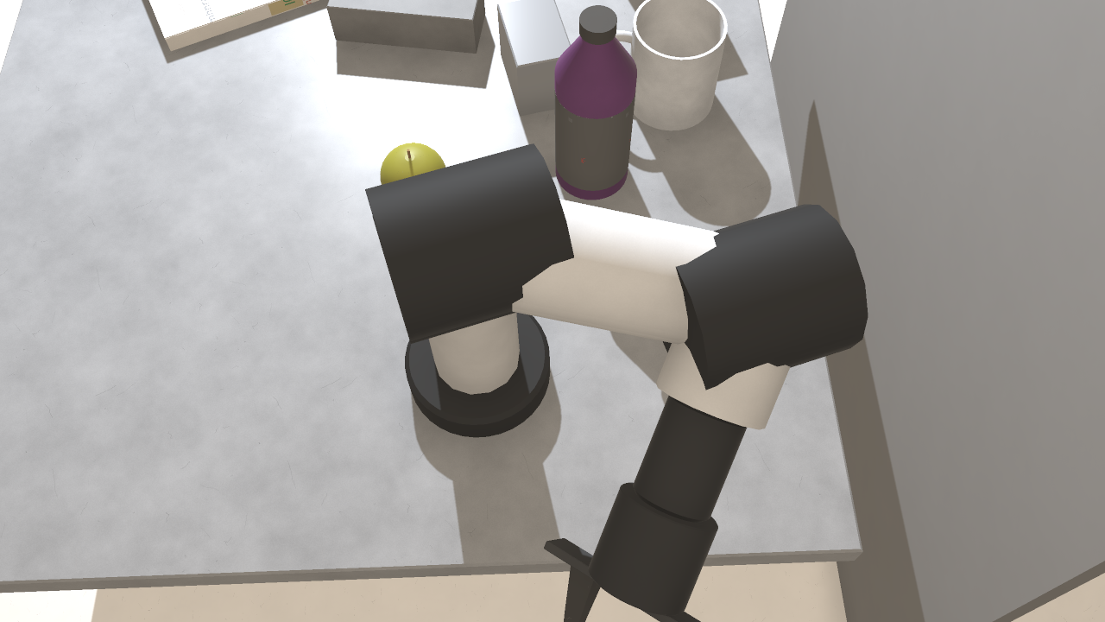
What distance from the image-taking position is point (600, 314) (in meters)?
0.565

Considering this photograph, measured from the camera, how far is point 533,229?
0.538 meters

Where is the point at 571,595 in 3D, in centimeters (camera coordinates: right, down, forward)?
(1.2, 18.3, 63.3)

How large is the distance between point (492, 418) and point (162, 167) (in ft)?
1.421

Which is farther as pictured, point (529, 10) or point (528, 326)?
point (529, 10)

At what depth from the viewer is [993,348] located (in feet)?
3.174

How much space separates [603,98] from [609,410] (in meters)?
0.260

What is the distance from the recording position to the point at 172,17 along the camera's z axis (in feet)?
3.376

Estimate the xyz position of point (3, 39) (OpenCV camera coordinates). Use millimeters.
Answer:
(-1147, -568, 2064)

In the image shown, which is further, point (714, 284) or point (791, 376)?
point (791, 376)

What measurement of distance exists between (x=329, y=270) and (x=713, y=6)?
0.432m

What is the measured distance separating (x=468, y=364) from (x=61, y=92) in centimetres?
56.7

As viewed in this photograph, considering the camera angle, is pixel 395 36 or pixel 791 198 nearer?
pixel 791 198

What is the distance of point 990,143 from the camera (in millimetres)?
958

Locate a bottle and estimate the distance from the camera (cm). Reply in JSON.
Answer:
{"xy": [594, 108], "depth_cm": 82.1}

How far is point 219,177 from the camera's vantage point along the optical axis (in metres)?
0.952

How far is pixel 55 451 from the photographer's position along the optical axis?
81.8 cm

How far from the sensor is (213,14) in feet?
3.382
